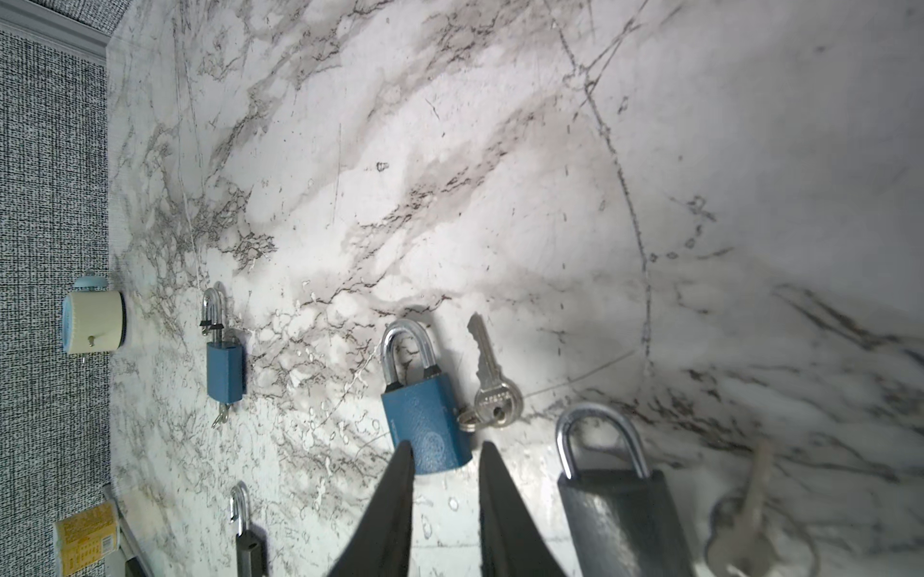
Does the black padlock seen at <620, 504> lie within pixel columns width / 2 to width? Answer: Yes.
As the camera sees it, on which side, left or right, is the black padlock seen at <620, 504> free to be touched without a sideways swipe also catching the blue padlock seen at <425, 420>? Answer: Right.
